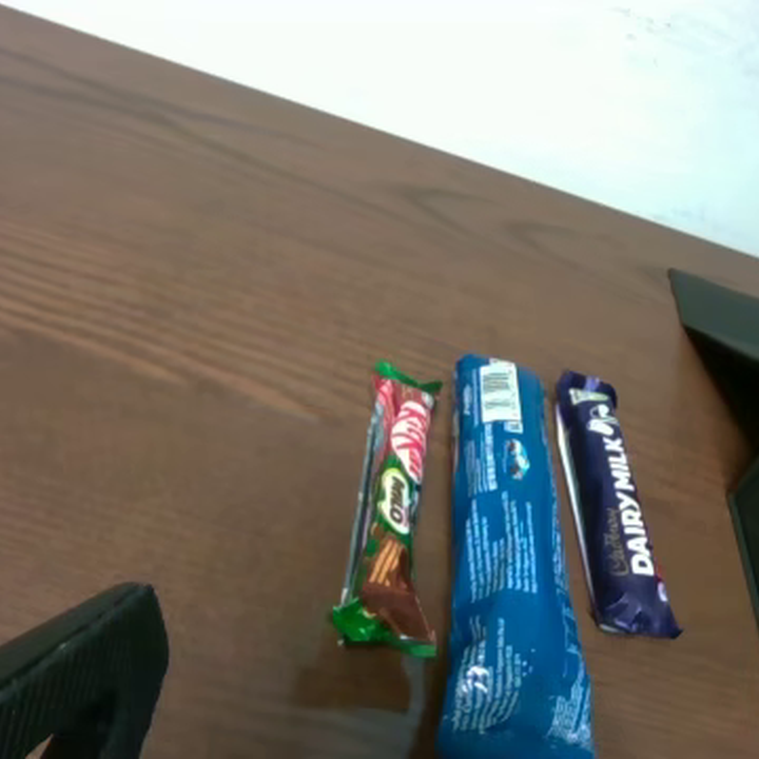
Which appears later when sweeping across the photo from left to right, the KitKat bar seen at (376, 614) or the blue packet seen at (517, 692)? Answer in JSON.
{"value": "the blue packet"}
Sorting the KitKat bar seen at (376, 614) and the blue packet seen at (517, 692) by pixel x in ascending order, which comes first, the KitKat bar seen at (376, 614) or the blue packet seen at (517, 692)? Answer in JSON.
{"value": "the KitKat bar"}
